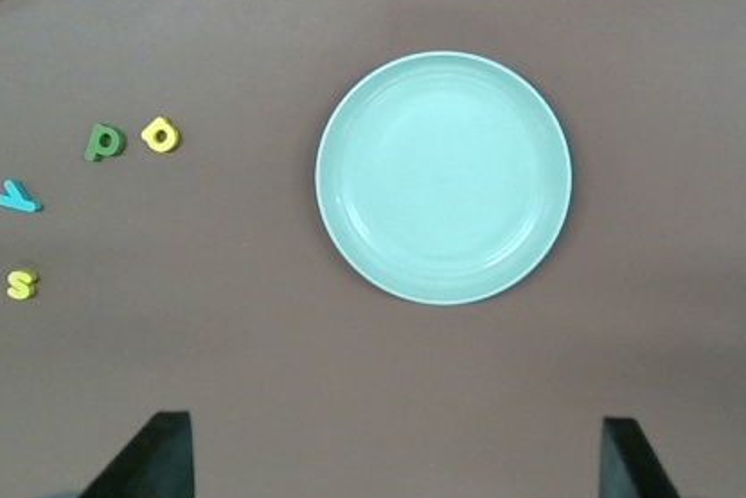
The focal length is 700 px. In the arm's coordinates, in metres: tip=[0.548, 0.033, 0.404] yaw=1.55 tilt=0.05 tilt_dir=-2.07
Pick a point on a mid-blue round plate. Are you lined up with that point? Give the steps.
Mid-blue round plate: pixel (441, 159)
Going straight down, the gripper lands at: (450, 205)
Gap right in the image ≈ -0.008 m
Gap up in the image ≈ 0.038 m
Image right, in the arm's axes = (cos(yaw), sin(yaw)) = (cos(1.55), sin(1.55)) = (0.021, 1.000)
Image up, in the arm's axes = (-sin(yaw), cos(yaw)) = (-1.000, 0.021)
Move = gap right * image right + gap up * image up = -0.008 * (0.021, 1.000) + 0.038 * (-1.000, 0.021) = (-0.038, -0.007) m
New position = tip + move = (0.548, 0.033) + (-0.038, -0.007) = (0.510, 0.026) m
Distance to move = sqrt((-0.038)^2 + (-0.007)^2) = 0.039 m
Lined up (within 0.02 m)? 0.039 >= 0.02, so no
